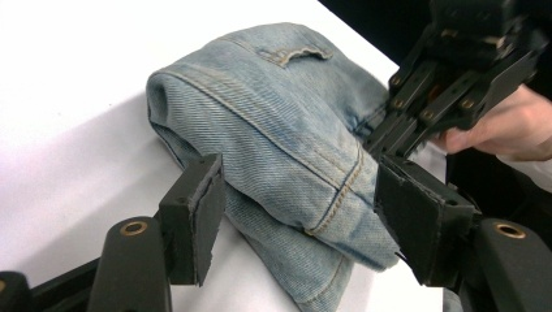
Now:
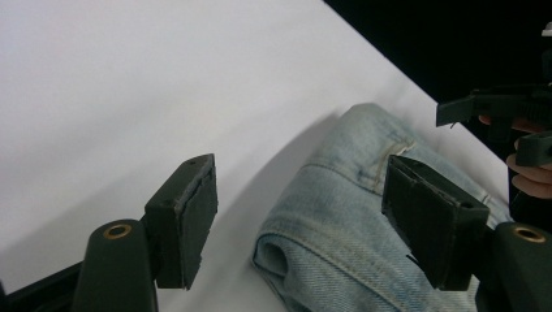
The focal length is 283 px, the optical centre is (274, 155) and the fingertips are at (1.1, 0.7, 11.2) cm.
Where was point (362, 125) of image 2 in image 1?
[281, 29]
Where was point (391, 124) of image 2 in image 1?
[313, 37]
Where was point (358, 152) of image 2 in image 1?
[268, 42]
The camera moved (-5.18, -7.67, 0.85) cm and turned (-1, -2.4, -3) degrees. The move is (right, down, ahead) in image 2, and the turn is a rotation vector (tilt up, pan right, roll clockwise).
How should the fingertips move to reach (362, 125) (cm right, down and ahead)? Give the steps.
Same point in image 1: (281, 29)
Lens distortion: small
Without the rotation = (281, 29) rotated by (1, 2.4, 3) degrees = (300, 24)
Disparity in y = 24 - 125 = -101 px
Pixels from centre = 24 - 155 = -131 px
Depth = (focal length * move down - pixels from centre * move ahead) / disparity = (283 * (-7.67) - (-131) * 0.85) / (-101) = (-2170.61 - (-111.35)) / (-101) = -2059.26 / (-101) = 20.4 cm
Right of the camera = (x - centre x) * depth / focal length = (362 - 274) * 20.4 / 283 = 6.3 cm
Down from the camera = (y - centre y) * depth / focal length = (125 - 155) * 20.4 / 283 = -2.2 cm
From the fingertips = (right, down, depth) - fingertips = (6.3, -2.2, 20.4) - (1.1, 0.7, 11.2) = (5.2, -2.9, 9.2) cm
Between the fingers? no
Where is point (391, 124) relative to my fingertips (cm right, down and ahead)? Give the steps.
Same point in image 1: (313, 37)
Lens distortion: small
Without the rotation = (313, 37) rotated by (1, 2.4, 3) degrees = (332, 33)
Disparity in y = 33 - 124 = -91 px
Pixels from centre = 33 - 155 = -122 px
Depth = (focal length * move down - pixels from centre * move ahead) / disparity = (283 * (-7.67) - (-122) * 0.85) / (-91) = (-2170.61 - (-103.7)) / (-91) = -2066.91 / (-91) = 22.7 cm
Right of the camera = (x - centre x) * depth / focal length = (391 - 274) * 22.7 / 283 = 9.4 cm
Down from the camera = (y - centre y) * depth / focal length = (124 - 155) * 22.7 / 283 = -2.5 cm
From the fingertips = (right, down, depth) - fingertips = (9.4, -2.5, 22.7) - (1.1, 0.7, 11.2) = (8.3, -3.2, 11.5) cm
Between the fingers? no
